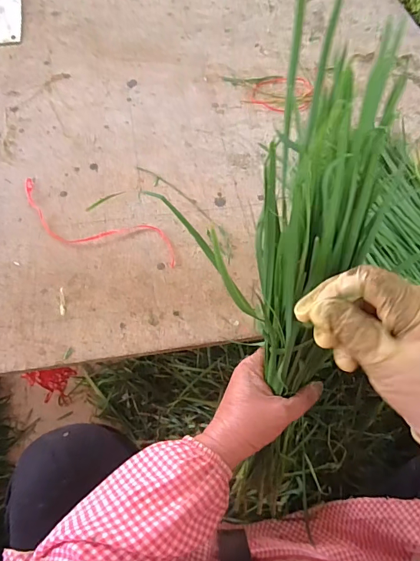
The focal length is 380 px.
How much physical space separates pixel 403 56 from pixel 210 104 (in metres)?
0.399

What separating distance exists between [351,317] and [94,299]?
0.346 m

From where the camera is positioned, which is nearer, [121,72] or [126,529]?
[126,529]

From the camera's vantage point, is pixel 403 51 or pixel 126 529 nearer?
pixel 126 529

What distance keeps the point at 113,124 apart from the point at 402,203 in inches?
18.40

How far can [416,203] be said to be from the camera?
1.765ft

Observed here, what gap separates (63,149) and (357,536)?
68.7cm

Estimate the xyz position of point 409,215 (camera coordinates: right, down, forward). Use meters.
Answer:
(0.259, -0.084, 0.522)

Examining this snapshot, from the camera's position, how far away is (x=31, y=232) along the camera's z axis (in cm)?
53.3

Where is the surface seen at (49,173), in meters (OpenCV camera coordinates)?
(-0.250, -0.165, 0.592)

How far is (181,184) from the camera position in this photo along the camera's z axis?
0.597 metres

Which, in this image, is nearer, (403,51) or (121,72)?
(121,72)

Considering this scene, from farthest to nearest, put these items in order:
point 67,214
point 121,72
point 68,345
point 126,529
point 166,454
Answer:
point 121,72, point 67,214, point 68,345, point 166,454, point 126,529

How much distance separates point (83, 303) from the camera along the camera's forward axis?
48.4 centimetres

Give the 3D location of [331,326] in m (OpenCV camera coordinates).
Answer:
(0.075, 0.029, 0.241)

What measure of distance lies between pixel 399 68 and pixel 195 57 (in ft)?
1.292

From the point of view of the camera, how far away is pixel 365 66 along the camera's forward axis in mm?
761

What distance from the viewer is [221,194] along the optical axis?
58.7 centimetres

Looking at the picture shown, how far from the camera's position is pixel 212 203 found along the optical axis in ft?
1.901

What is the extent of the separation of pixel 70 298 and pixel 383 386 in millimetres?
385

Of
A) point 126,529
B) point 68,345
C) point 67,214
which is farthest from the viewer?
point 67,214

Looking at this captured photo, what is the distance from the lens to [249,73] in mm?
745

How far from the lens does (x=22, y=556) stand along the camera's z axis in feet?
0.978
